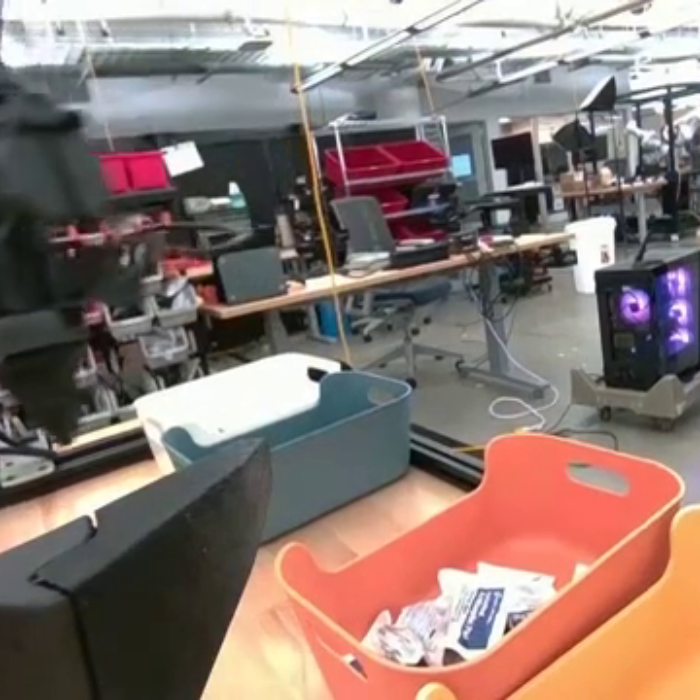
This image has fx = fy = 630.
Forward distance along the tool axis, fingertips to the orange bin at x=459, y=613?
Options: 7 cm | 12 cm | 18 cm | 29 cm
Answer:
18 cm
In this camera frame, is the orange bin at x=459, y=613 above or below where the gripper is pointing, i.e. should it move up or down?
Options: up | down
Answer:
down
